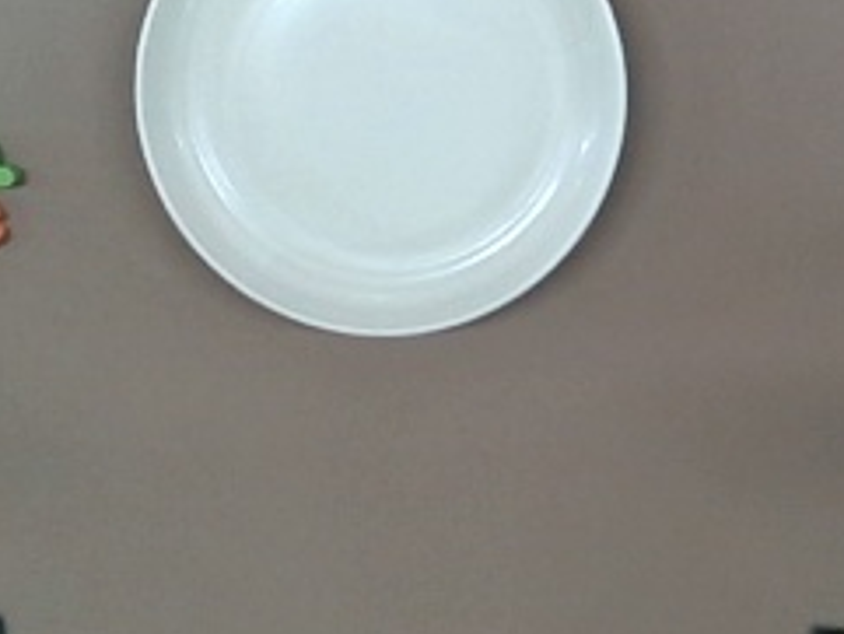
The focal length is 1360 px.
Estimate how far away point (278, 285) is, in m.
0.575
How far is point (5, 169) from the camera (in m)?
0.578
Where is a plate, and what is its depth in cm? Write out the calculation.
Position in the image: (379, 61)
Edge pixels: (138, 92), (625, 92)
Span in the image = 625 - 138 = 487 px
Physical span: about 20.0 cm
Distance from the camera = focal length * physical span / span in the image = 1360 * 20.0 / 487 = 55.9 cm
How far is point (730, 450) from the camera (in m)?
0.600
